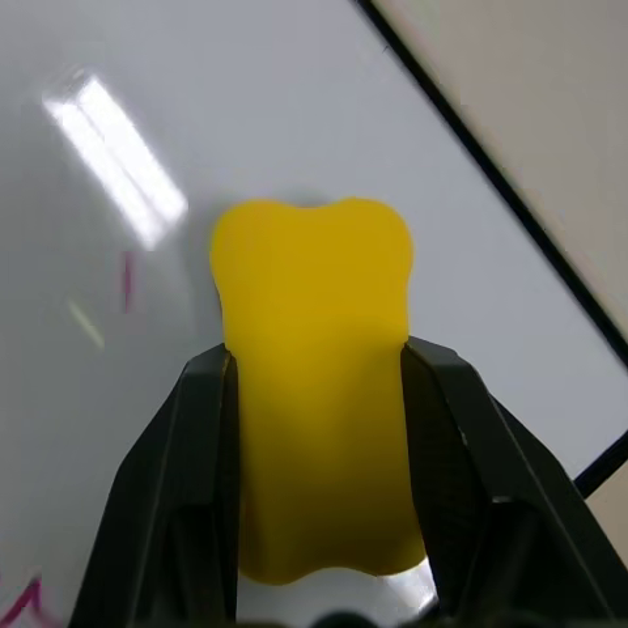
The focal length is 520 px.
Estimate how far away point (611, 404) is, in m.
0.120
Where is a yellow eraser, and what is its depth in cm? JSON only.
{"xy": [312, 280], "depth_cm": 9.5}
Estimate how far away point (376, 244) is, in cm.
9.7
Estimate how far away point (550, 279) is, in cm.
11.9
